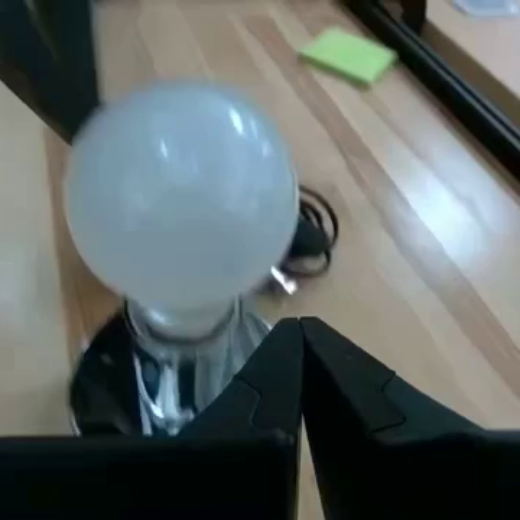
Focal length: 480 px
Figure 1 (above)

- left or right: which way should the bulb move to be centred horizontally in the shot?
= right
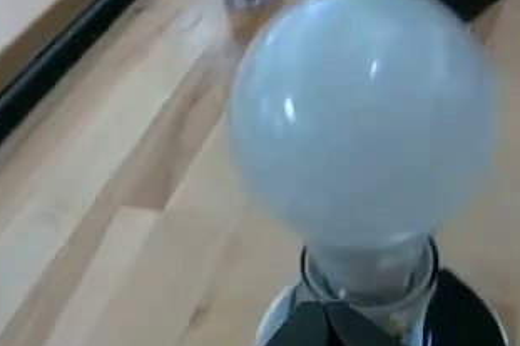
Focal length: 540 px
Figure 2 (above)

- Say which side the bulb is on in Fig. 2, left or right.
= right
